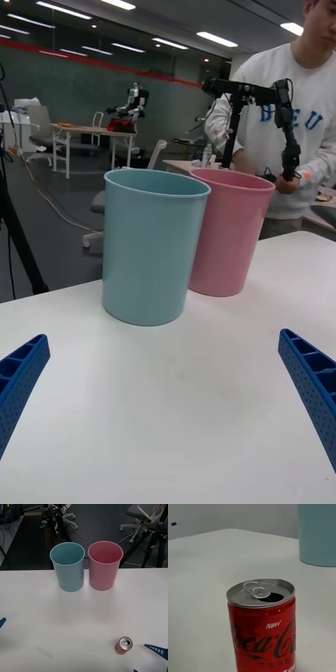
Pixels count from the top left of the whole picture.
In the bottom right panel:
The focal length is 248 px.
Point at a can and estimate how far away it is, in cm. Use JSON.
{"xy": [263, 645], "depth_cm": 18.0}
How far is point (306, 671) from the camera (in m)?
0.255
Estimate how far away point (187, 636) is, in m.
0.332
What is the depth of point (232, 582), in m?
0.500
